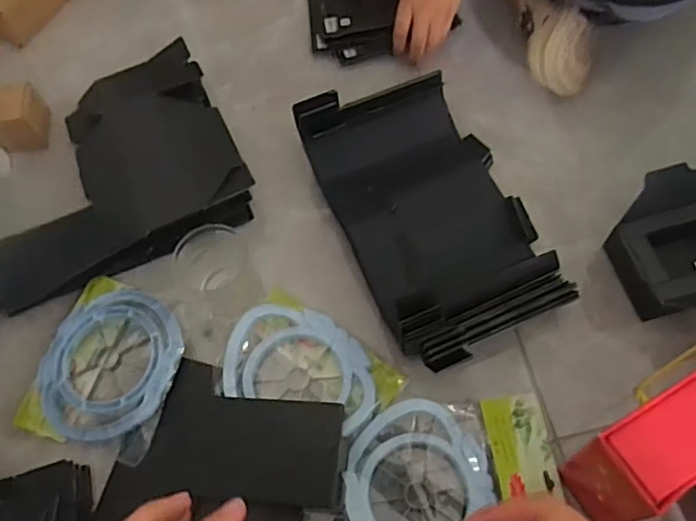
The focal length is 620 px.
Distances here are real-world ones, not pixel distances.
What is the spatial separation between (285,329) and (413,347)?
0.511 feet

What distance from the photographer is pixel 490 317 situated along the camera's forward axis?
24.74 inches

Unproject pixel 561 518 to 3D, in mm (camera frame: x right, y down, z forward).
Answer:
(91, 110, 267)

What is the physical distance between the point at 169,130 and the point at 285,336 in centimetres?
29.8

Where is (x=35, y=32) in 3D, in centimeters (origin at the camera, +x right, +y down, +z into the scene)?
(-47.0, -34.4, 94.0)

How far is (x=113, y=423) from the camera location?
63.5 cm

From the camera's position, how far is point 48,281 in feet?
2.42

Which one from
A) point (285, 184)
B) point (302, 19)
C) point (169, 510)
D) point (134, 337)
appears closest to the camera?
point (169, 510)

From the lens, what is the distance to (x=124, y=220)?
0.72 metres

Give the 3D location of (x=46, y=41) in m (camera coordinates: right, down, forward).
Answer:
(-0.455, -0.331, 0.942)

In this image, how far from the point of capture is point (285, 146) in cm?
80.6

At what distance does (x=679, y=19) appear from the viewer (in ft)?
3.02

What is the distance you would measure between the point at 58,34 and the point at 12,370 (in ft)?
1.74

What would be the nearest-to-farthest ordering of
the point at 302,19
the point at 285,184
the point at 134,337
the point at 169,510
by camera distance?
1. the point at 169,510
2. the point at 134,337
3. the point at 285,184
4. the point at 302,19

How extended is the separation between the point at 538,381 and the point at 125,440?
437 mm

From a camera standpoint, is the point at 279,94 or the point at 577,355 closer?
the point at 577,355

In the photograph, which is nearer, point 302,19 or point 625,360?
point 625,360

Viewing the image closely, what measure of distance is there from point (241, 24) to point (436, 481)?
0.69 metres

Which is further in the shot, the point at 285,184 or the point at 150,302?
the point at 285,184

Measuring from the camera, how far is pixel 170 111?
77.8 cm

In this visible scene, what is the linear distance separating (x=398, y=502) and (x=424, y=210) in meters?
0.31

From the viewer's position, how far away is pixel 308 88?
2.762ft

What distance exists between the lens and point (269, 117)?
82.6 centimetres
